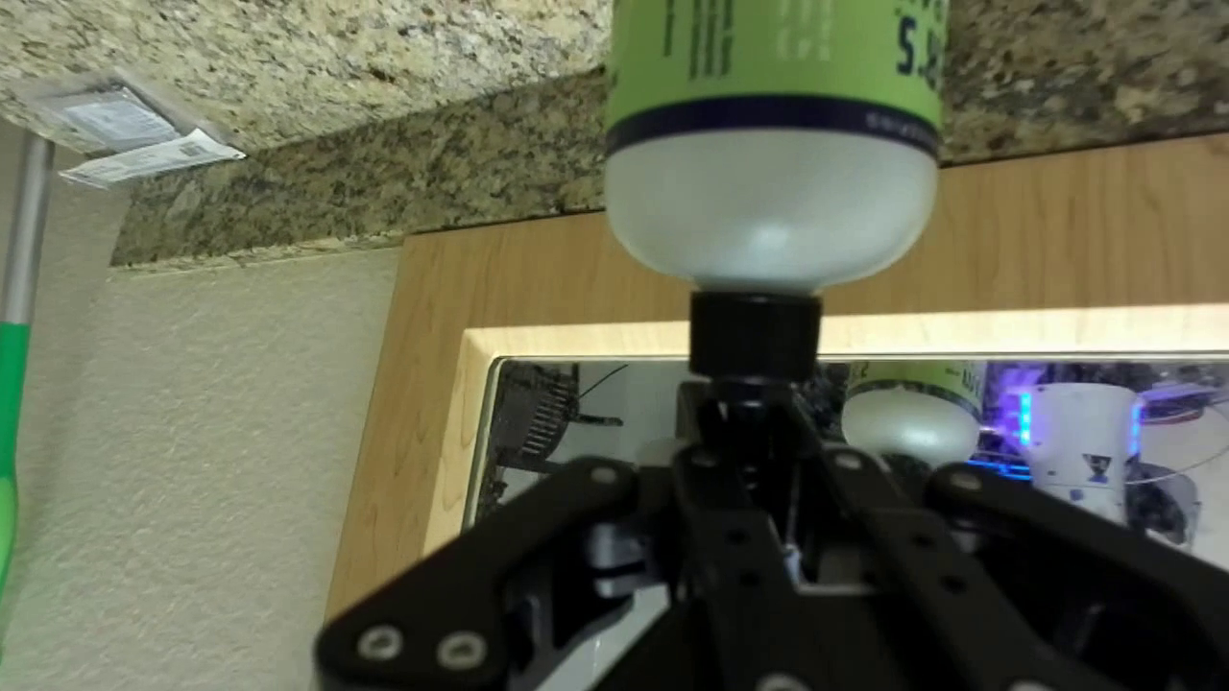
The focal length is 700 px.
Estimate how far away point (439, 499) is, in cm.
32.5
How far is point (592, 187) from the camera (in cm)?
32.4
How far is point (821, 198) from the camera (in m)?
0.12
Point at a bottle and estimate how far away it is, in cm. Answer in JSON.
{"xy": [774, 104], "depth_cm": 11.6}
